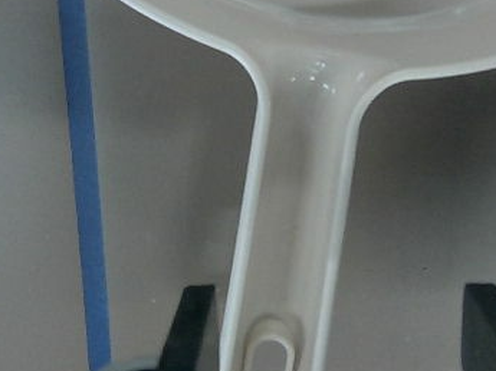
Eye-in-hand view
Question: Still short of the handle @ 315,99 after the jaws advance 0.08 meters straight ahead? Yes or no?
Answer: No

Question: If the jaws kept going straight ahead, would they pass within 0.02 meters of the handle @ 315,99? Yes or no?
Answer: No

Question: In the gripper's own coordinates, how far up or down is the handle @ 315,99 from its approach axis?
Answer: Up by 0.044 meters

